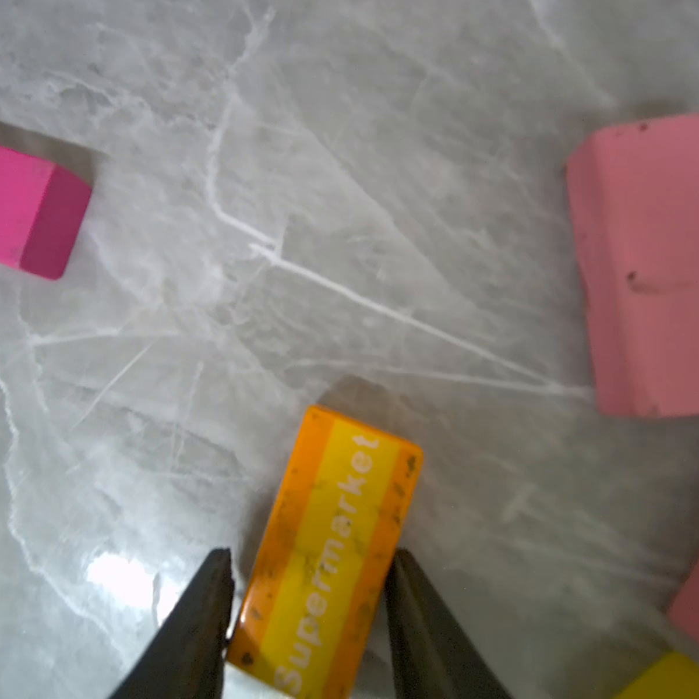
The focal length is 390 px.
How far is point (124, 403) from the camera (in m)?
0.112
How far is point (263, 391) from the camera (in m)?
0.107
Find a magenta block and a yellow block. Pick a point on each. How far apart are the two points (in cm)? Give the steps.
Magenta block: at (682, 324), depth ~ 8.2 cm
Yellow block: at (332, 532), depth ~ 8.7 cm
Gap in the image plane ~ 8.4 cm
Depth gap = 8.7 - 8.2 = 0.5 cm
Total distance = sqrt(gap in the image plane**2 + depth gap**2) = sqrt(8.4**2 + 0.5**2) = 8.4 cm
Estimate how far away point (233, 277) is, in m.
0.111
